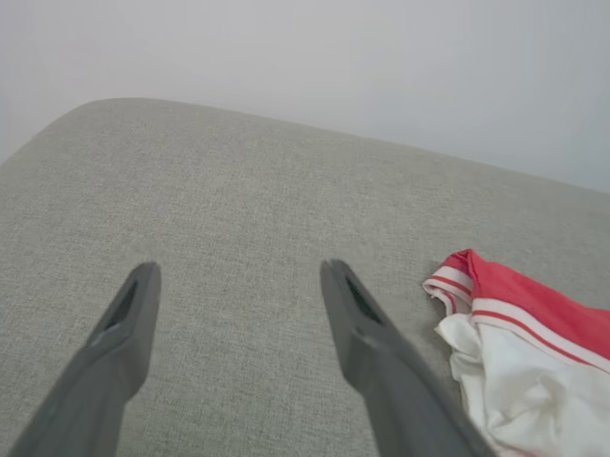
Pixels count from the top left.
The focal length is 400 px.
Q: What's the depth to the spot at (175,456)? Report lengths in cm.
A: 18.4 centimetres
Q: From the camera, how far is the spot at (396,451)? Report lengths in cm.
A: 6.9 centimetres
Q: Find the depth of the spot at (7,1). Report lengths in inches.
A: 22.3 inches
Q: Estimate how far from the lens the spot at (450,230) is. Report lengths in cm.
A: 34.6 centimetres
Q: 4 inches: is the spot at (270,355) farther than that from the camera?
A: yes
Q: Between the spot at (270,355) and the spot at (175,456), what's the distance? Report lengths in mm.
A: 70 millimetres
